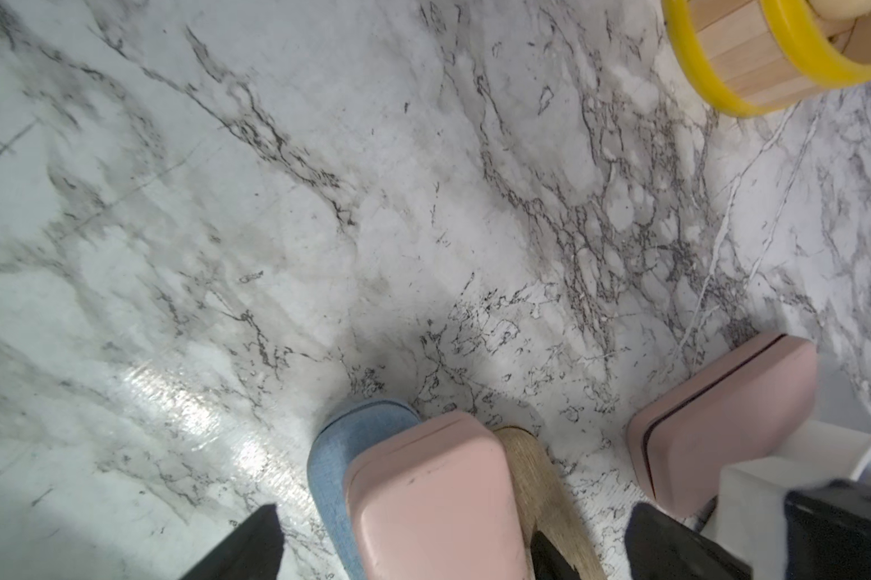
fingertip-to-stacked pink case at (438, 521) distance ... 0.065 meters
